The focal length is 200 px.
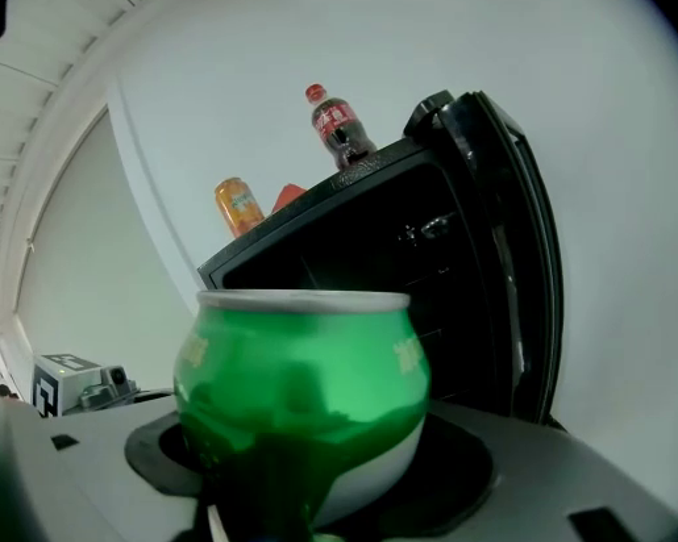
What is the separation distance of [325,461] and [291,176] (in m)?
0.61

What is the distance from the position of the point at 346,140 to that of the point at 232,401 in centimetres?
30.6

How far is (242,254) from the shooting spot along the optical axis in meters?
0.25

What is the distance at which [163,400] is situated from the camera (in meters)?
0.07

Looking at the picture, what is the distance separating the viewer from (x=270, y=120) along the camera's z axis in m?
0.51

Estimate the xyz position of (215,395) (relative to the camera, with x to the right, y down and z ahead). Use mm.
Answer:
(-49, 49, 60)

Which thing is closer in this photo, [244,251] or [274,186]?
[244,251]

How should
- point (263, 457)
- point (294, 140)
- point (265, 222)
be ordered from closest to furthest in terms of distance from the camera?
1. point (263, 457)
2. point (265, 222)
3. point (294, 140)

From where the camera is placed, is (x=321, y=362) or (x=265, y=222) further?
(x=265, y=222)

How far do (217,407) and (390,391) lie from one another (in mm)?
73

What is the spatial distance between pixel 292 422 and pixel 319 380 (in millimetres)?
20

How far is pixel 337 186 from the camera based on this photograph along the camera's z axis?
0.21 metres

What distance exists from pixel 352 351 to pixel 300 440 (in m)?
0.04

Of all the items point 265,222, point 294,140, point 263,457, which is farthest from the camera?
point 294,140

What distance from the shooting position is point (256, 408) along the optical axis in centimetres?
6.0

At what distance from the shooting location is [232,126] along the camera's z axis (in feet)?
1.70

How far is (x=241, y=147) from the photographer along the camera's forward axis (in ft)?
1.74

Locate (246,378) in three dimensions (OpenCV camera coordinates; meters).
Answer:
(-0.034, 0.041, 0.063)

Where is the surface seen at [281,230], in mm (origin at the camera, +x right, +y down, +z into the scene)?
(-69, -50, 235)

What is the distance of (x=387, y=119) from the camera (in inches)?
19.05

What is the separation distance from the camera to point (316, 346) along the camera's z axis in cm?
7.1

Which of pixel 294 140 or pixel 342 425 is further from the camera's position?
pixel 294 140

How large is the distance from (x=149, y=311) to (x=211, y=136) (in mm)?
772
